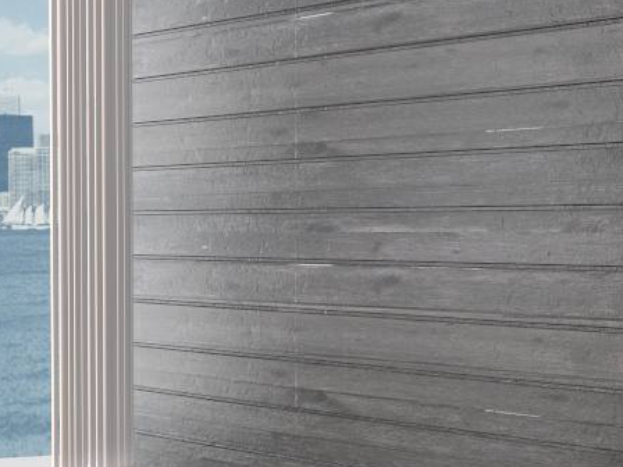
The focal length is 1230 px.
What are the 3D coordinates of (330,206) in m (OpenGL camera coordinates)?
(0.05, 0.07, -3.04)

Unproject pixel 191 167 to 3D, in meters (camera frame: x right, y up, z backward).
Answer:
(-0.33, 0.18, -3.39)

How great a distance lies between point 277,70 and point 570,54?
0.85 meters

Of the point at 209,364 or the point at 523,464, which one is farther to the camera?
the point at 209,364

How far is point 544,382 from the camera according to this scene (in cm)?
264

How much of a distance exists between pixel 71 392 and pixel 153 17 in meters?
1.26

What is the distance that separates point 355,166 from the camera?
2.98 metres

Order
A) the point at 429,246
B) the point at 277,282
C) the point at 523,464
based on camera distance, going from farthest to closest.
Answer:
the point at 277,282
the point at 429,246
the point at 523,464

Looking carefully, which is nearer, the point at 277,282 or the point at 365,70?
the point at 365,70

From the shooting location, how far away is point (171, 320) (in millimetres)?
3438

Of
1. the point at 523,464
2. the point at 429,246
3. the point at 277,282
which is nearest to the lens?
the point at 523,464

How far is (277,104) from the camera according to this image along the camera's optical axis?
124 inches

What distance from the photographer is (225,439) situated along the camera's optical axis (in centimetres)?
329

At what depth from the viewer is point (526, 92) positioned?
105 inches

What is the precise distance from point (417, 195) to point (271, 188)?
472 millimetres

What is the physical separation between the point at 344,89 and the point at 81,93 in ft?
4.27

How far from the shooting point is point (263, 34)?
319 centimetres

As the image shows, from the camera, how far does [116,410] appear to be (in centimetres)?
409

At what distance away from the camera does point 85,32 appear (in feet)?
13.1

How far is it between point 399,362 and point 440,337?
135 mm

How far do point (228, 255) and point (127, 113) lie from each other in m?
1.03

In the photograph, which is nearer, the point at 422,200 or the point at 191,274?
the point at 422,200

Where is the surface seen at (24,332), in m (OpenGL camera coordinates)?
(-7.48, -2.59, -32.01)
